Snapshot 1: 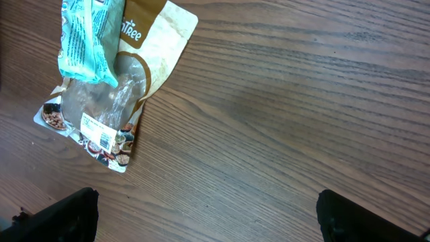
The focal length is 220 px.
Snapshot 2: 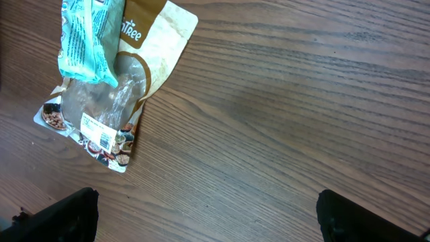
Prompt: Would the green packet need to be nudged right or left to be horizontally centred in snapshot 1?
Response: right

